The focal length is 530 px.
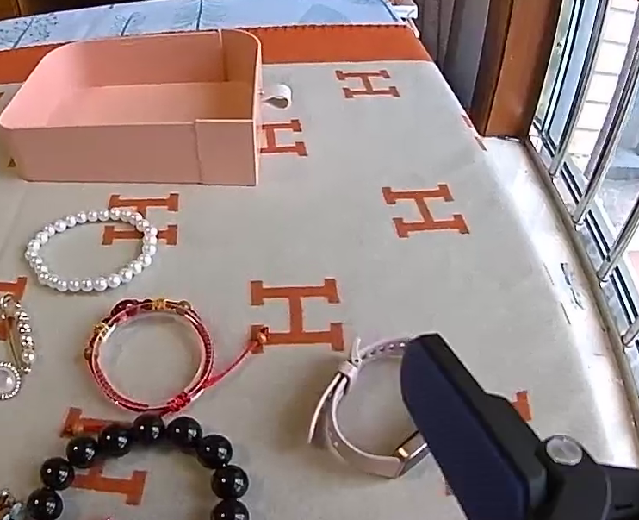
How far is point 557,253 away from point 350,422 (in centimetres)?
67.9

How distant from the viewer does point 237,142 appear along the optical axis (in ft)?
1.00

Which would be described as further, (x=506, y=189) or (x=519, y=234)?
(x=506, y=189)

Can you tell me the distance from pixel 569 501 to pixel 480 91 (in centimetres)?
100.5

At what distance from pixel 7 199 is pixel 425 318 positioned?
277 millimetres

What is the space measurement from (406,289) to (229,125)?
137 millimetres

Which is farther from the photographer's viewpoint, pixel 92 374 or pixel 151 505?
pixel 92 374

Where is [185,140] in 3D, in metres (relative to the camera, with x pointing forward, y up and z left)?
(0.302, 0.071, 0.079)

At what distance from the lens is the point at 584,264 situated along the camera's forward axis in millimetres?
773

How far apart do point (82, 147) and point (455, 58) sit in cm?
94.7

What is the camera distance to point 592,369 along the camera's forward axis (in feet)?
2.14

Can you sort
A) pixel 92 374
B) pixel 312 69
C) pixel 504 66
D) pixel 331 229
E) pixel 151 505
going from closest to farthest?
pixel 151 505
pixel 92 374
pixel 331 229
pixel 312 69
pixel 504 66

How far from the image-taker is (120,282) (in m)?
0.27

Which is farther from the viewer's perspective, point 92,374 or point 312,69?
point 312,69

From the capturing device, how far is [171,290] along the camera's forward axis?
0.894 feet

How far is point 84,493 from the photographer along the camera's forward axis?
195 millimetres

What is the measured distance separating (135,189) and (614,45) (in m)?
0.75

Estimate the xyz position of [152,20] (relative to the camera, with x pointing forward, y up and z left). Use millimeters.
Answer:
(499, 256, 171)

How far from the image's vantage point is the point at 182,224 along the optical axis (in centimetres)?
30.5

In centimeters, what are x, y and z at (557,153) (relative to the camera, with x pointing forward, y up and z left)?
(85.9, 17.0, -43.3)

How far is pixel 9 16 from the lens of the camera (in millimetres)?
973

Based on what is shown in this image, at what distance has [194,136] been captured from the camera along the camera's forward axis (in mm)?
300

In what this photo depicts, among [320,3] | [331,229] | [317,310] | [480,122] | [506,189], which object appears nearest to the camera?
[317,310]
